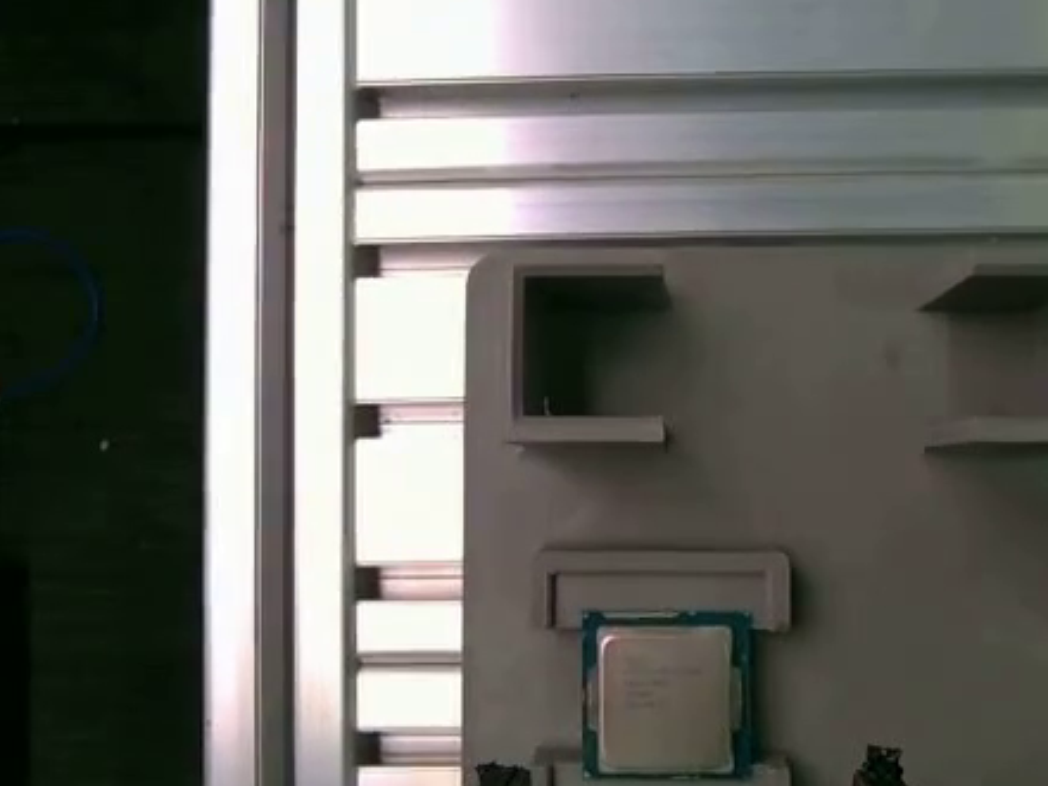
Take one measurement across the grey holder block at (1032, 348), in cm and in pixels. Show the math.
Actual size: about 3.6 cm
Edge pixels: (1032, 262), (1032, 442)
Size in pixels = 442 - 262 = 180 px
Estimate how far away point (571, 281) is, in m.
0.194
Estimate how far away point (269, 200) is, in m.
0.235
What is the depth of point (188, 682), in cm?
107.8
